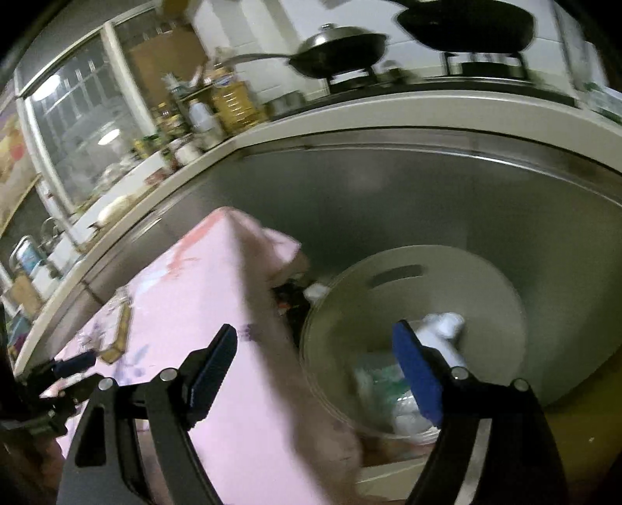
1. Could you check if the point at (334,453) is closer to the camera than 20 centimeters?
yes
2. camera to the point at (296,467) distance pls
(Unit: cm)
11.9 centimeters
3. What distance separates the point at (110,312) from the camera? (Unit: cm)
35.1 centimeters
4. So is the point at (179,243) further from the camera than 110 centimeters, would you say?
no
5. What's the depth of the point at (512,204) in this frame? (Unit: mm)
221 millimeters
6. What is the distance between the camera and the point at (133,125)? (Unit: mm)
868 millimeters
